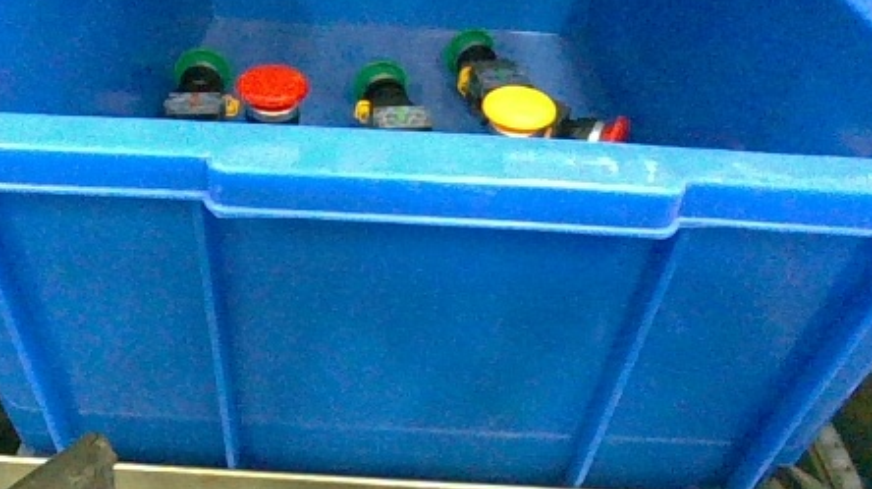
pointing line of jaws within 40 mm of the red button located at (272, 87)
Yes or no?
No

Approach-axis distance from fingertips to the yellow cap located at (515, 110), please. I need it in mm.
Around 418 mm forward.

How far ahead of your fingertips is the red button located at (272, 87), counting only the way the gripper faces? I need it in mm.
The red button located at (272, 87) is 430 mm ahead.

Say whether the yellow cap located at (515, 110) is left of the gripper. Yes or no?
No

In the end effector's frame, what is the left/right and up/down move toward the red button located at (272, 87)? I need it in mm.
Aligning the claw with the red button located at (272, 87) in the gripper frame takes 66 mm left and 65 mm down.

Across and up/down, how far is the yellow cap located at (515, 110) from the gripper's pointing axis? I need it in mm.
To line the gripper up with the yellow cap located at (515, 110) in its own frame, it should move 91 mm right and 77 mm down.

